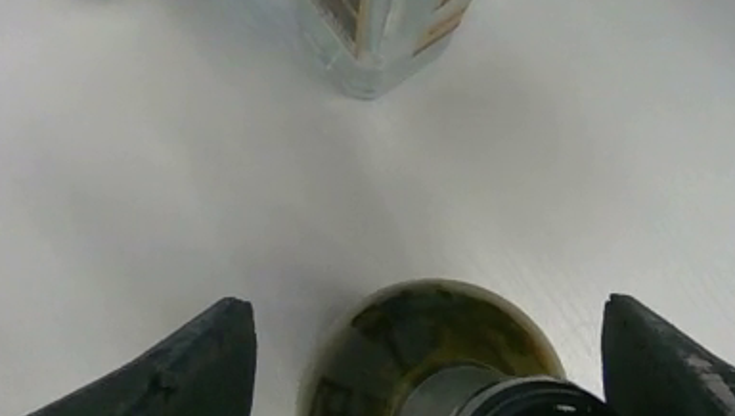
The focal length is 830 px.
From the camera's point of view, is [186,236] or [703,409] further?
[186,236]

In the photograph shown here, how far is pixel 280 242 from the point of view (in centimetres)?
40.2

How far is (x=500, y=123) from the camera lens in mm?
419

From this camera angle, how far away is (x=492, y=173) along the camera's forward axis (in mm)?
415

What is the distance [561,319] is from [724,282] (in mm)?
90

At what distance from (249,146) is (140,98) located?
2.24 inches

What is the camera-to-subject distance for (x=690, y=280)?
41.3 centimetres

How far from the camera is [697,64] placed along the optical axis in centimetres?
43.2

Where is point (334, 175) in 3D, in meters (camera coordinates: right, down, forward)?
(-0.015, -0.016, 0.409)

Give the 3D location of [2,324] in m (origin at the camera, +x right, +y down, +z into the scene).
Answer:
(-0.164, 0.053, 0.388)

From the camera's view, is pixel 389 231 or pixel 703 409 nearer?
pixel 703 409

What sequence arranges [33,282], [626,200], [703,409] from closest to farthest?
[703,409] → [33,282] → [626,200]

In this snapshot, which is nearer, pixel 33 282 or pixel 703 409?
pixel 703 409

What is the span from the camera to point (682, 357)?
4.14 inches

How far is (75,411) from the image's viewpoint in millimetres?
95

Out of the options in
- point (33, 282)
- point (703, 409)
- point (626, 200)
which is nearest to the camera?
point (703, 409)

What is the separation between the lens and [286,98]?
0.414m

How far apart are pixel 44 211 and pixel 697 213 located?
1.057 ft

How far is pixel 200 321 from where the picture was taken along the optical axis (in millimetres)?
129

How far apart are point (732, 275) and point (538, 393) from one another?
0.345m

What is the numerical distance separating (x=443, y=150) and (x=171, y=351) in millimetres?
310

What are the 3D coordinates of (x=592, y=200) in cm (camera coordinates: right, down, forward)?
(11.6, -0.4, 41.6)

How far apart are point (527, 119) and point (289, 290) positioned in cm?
14.7
